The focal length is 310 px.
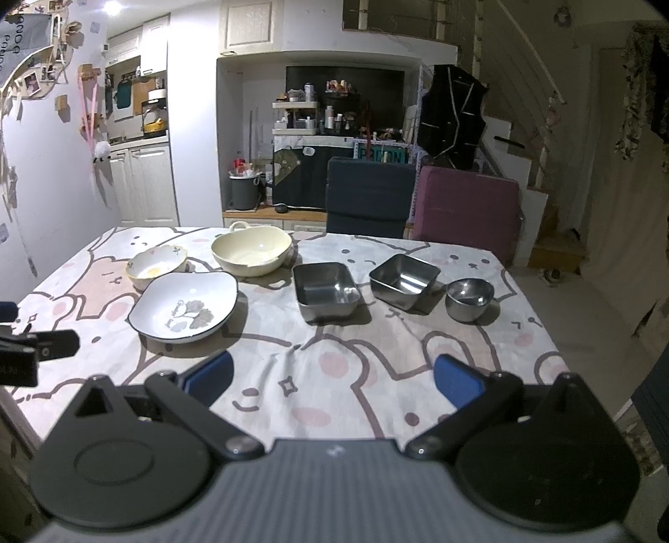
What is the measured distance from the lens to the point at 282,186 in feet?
7.535

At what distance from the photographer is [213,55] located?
1.644m

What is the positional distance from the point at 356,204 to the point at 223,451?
1.380m

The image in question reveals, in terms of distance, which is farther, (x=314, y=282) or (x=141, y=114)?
(x=141, y=114)

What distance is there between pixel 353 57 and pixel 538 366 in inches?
88.36

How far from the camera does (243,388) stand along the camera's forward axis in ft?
1.278

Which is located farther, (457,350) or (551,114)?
(551,114)

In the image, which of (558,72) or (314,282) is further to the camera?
(558,72)

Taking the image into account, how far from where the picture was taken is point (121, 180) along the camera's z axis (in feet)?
7.246

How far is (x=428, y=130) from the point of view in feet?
6.077

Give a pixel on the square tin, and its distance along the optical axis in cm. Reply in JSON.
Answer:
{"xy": [404, 281], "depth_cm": 64.2}

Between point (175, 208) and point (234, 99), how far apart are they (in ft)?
3.427

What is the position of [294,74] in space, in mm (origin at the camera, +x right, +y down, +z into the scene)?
(-326, -1693, 2080)

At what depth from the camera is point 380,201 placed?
1.343 metres

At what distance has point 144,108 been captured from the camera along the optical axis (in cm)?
198.4

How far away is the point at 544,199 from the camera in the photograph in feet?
6.635

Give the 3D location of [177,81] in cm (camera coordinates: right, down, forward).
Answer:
(-118.0, -152.2, 174.3)

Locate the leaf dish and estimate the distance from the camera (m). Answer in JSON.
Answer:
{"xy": [184, 307], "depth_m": 0.525}

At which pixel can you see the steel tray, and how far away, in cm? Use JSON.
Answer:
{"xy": [326, 291], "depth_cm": 59.7}

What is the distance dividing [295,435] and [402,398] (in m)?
0.149
